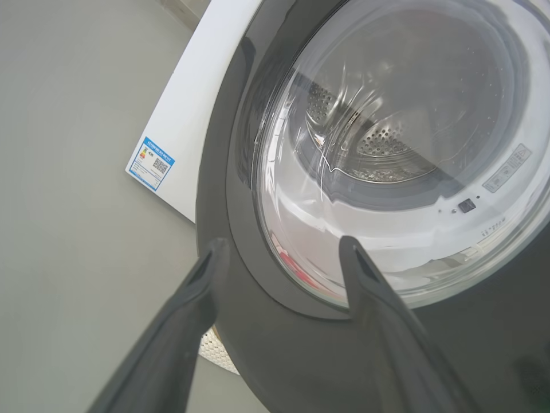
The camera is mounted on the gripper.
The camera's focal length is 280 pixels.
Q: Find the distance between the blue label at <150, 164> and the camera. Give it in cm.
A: 57.5 cm, roughly.
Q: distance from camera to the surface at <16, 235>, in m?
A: Depth: 0.447 m.
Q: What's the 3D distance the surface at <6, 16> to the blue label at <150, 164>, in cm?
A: About 52.5 cm.
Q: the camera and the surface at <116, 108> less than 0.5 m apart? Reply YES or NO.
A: NO
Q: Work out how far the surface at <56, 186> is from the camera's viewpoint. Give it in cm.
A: It's about 52.2 cm away.
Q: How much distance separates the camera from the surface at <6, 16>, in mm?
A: Somewhere near 621 mm.
